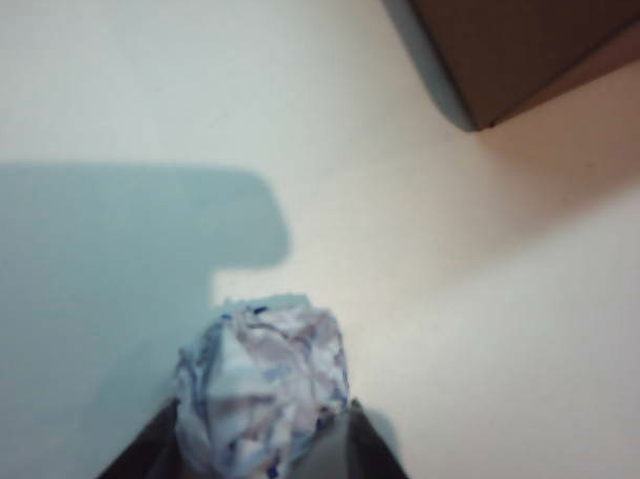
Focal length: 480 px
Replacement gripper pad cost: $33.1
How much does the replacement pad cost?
$33.1
In the wrist camera, up or down from the end effector centerline, how far is the paper ball at (263, 378)? Measure in millimeters. Roughly is fine. Answer in JSON. Use signs: + is up.
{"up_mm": 7}
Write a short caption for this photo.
A crumpled ball at a gripper's fingertips above a pale surface.
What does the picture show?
A crumpled white and blue ball sits by dark gripper fingers on a pale surface, with the corner of a brown box-like object at the top right.
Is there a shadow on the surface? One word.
Yes
